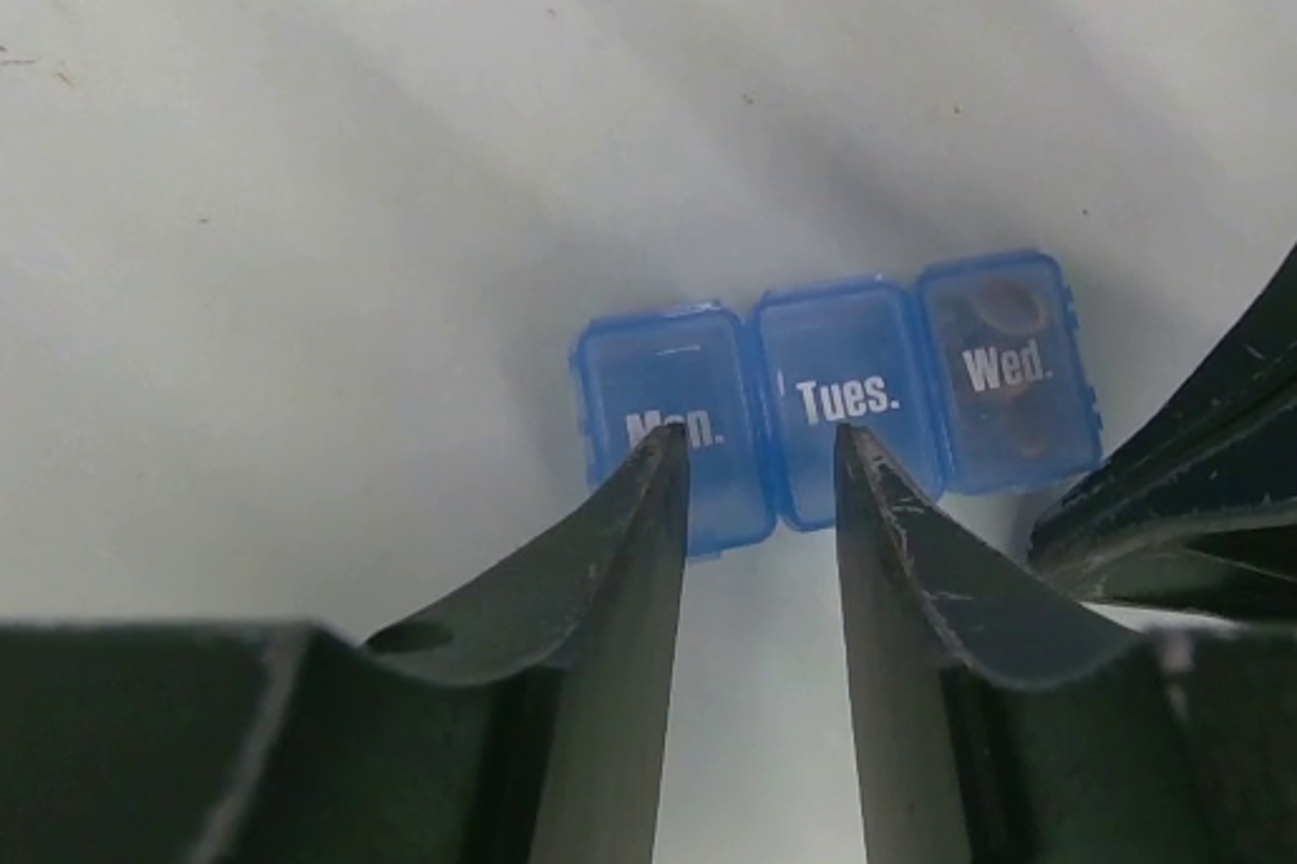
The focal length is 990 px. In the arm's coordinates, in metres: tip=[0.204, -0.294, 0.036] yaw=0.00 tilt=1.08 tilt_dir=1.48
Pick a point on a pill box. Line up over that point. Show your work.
Pill box: pixel (837, 346)
Going straight down, the gripper lands at: (750, 422)
Gap right in the picture ≈ 0.015 m
Gap up in the picture ≈ 0.012 m
Picture right, in the arm's axes = (cos(yaw), sin(yaw)) = (cos(0.00), sin(0.00)) = (1.000, 0.000)
Picture up, in the arm's axes = (-sin(yaw), cos(yaw)) = (0.000, 1.000)
Move = gap right · picture right + gap up · picture up = 0.015 · (1.000, 0.000) + 0.012 · (0.000, 1.000) = (0.015, 0.012) m
Goal = tip + move = (0.204, -0.294) + (0.015, 0.012) = (0.219, -0.282) m
Length of the move = √(0.015² + 0.012²) = 0.019 m
Lined up already (within 0.02 m)? 0.019 < 0.02, so yes
